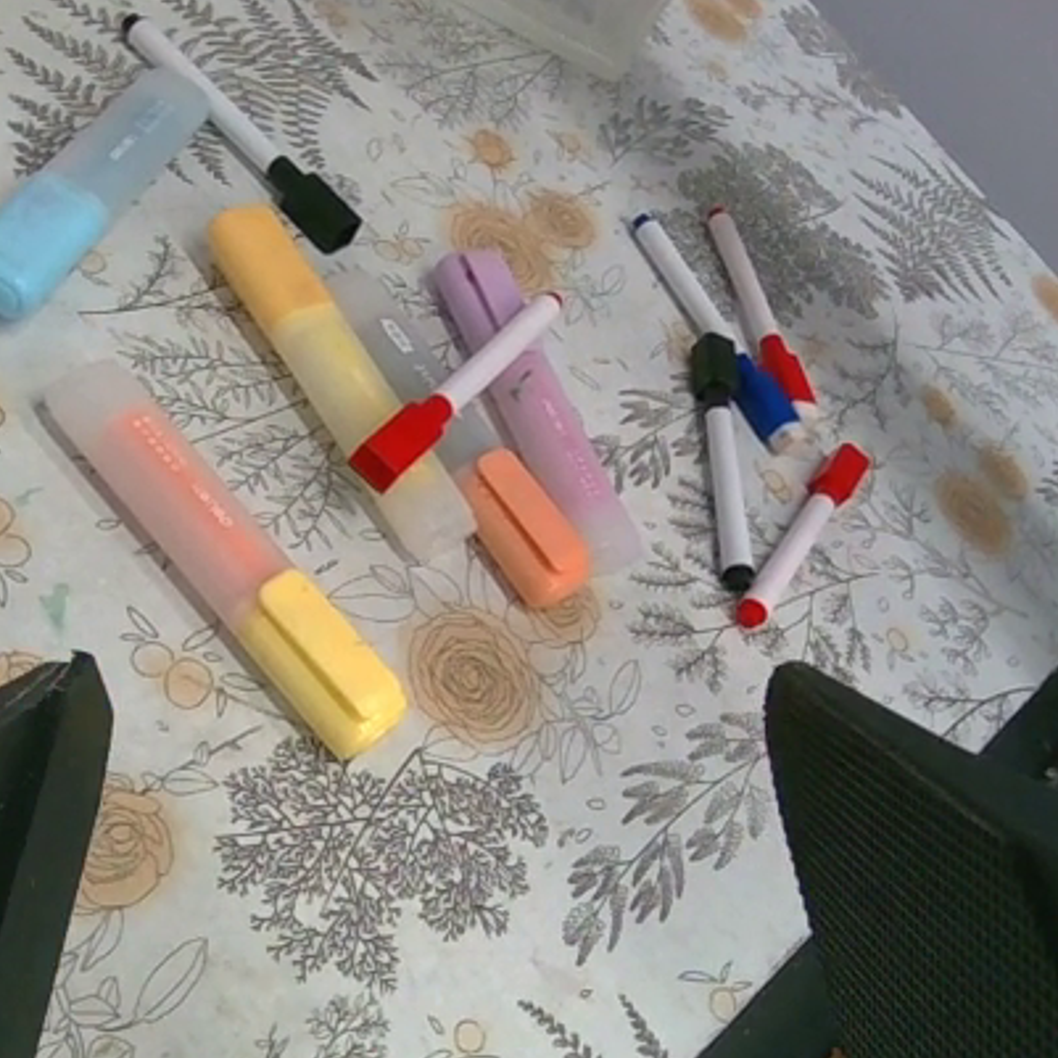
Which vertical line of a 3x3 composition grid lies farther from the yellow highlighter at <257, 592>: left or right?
right
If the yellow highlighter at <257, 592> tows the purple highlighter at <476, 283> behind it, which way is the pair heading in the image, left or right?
left
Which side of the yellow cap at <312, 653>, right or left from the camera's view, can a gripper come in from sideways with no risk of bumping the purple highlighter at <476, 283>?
left
